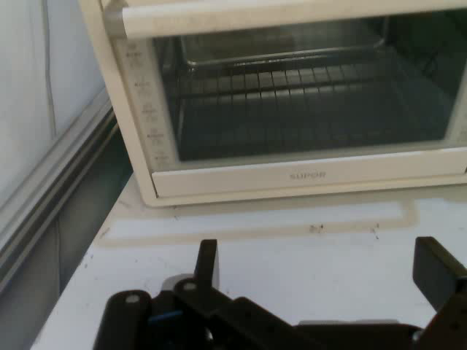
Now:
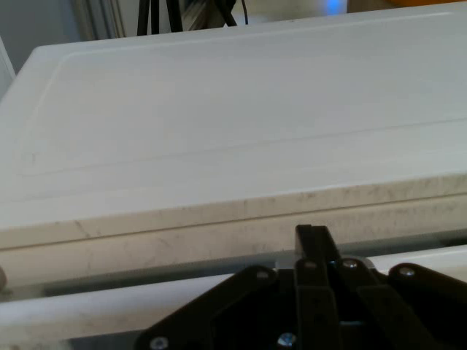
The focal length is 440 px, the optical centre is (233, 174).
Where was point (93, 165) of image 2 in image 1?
out of view
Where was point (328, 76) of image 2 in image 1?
out of view
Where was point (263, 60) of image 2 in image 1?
out of view
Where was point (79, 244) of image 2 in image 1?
out of view
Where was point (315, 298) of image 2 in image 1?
on the gripper
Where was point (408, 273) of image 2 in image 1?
on the gripper
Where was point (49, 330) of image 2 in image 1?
[167, 23]
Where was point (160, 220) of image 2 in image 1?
out of view
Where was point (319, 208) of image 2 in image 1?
out of view
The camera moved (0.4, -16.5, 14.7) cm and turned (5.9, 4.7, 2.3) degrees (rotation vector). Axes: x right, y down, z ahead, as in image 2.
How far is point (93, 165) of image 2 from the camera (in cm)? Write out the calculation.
Same point in image 1: out of view, so can't triangulate
Estimated depth ≈ 29.8 cm
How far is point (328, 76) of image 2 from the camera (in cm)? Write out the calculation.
Same point in image 1: out of view, so can't triangulate
Estimated depth ≈ 38.2 cm
